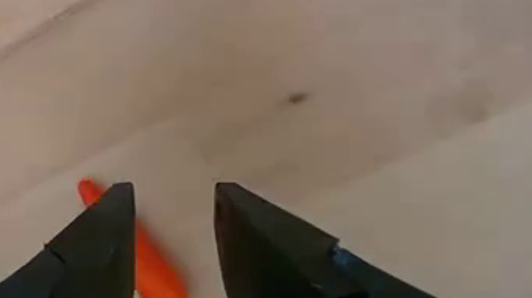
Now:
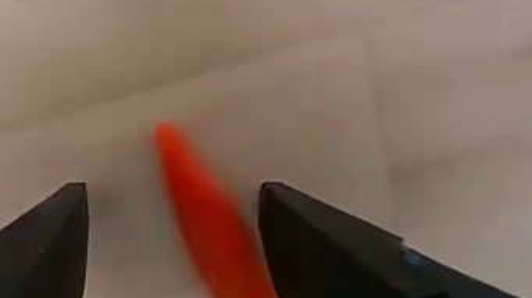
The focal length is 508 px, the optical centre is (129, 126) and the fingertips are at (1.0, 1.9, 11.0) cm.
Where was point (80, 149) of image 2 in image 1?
[41, 204]
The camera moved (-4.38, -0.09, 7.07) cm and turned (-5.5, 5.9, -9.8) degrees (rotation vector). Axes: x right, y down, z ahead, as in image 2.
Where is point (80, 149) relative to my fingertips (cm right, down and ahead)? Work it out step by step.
Same point in image 1: (41, 204)
Lens distortion: small
With the camera's turn undone = (41, 204) rotated by (5.5, -5.9, 9.8) degrees = (-21, 135)
Shift in x = -21 - 80 = -101 px
Pixels from centre = -21 - 129 = -150 px
Depth = (focal length · move right - pixels from centre · move ahead) / shift = (508 · (-4.38) - (-150) · 7.07) / (-101) = (-2225.04 - (-1060.5)) / (-101) = -1164.54 / (-101) = 11.5 cm
Right of the camera = (x - centre x) · depth / focal length = (80 - 129) · 11.5 / 508 = -1.1 cm
Down from the camera = (y - centre y) · depth / focal length = (149 - 126) · 11.5 / 508 = 0.5 cm
From the fingertips = (right, down, depth) - fingertips = (-1.1, 0.5, 11.5) - (1.0, 1.9, 11.0) = (-2.1, -1.4, 0.5) cm
Between the fingers? maybe
